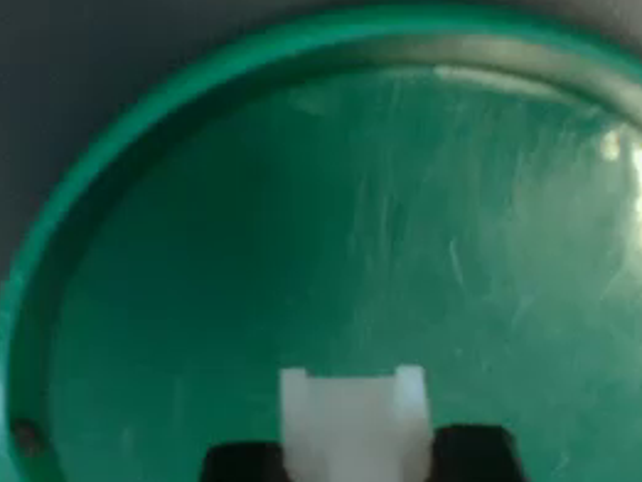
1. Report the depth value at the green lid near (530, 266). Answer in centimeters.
15.4 centimeters
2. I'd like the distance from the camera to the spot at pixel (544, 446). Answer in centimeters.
16.4 centimeters
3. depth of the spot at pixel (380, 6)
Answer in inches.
5.5 inches
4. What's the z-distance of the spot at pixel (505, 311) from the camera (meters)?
0.156 meters
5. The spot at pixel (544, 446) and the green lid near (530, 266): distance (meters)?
0.022 meters
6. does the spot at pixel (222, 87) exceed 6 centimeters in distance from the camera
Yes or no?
Yes
